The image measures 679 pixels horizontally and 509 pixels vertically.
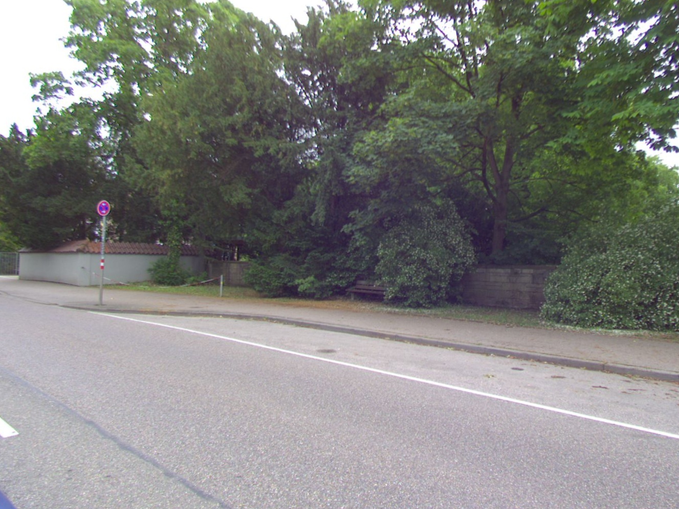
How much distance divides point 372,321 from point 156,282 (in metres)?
15.6

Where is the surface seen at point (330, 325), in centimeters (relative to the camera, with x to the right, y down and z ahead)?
(-17, 153, 1155)

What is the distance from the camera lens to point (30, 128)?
25.7m

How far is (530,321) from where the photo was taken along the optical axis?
1198 centimetres

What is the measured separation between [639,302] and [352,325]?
613cm

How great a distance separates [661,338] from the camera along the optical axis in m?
9.37

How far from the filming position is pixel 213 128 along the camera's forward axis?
52.6 ft

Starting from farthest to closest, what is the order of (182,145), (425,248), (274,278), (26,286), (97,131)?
(26,286) → (97,131) → (274,278) → (182,145) → (425,248)

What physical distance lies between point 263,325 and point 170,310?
372 cm

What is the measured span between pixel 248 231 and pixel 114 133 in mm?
10612

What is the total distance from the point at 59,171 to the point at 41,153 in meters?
1.06

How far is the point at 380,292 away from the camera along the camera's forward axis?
17.4 meters

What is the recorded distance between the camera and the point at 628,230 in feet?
34.3

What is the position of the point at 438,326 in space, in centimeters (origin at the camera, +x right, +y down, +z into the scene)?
(227, 158, 1151)

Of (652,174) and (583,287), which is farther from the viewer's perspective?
(652,174)

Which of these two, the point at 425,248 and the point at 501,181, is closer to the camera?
the point at 425,248

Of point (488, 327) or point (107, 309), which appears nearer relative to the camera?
point (488, 327)

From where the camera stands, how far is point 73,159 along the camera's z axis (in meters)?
23.1

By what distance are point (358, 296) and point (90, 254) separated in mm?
13386

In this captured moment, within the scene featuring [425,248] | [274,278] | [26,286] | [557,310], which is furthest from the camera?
[26,286]

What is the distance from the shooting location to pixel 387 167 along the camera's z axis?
1128 cm

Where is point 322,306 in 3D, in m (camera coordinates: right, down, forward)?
(-0.49, 1.55, 15.98)

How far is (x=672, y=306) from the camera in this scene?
399 inches
